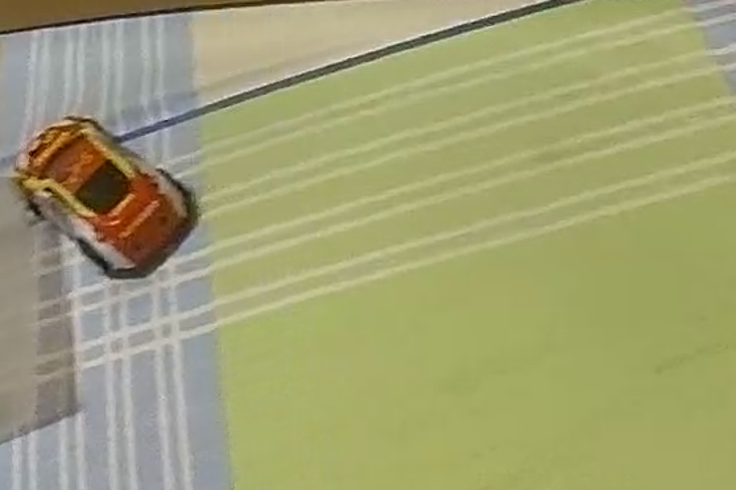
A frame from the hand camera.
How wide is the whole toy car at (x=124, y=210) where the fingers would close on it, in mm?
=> Edge to edge, the whole toy car at (x=124, y=210) spans 29mm.
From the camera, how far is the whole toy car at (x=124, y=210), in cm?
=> The whole toy car at (x=124, y=210) is at a depth of 25.9cm.
